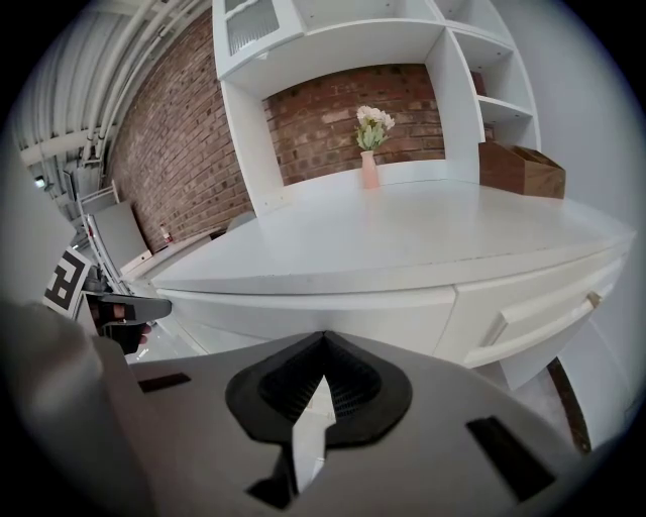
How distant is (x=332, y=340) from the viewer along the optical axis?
0.095m

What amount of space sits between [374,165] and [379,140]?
0.091 meters

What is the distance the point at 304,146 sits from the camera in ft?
2.003

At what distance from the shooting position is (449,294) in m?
0.077

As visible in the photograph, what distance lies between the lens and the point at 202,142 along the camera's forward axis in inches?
26.01

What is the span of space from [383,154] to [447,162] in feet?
0.882

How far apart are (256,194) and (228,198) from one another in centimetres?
52.1

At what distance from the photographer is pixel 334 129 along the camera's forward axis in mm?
552

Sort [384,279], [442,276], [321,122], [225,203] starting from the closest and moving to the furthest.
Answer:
[442,276]
[384,279]
[321,122]
[225,203]

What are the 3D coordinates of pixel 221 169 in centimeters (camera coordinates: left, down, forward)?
(60.5, -51.6, 72.9)

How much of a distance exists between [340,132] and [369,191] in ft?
1.194

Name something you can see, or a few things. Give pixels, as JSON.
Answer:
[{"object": "drawer", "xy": [333, 316]}]

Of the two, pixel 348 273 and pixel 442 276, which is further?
pixel 348 273

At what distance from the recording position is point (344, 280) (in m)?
0.103

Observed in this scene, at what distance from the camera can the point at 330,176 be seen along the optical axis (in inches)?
23.10

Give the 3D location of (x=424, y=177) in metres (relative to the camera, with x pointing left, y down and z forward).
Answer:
(-0.397, -0.313, 0.499)

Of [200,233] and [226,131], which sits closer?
[226,131]

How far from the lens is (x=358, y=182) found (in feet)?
1.873
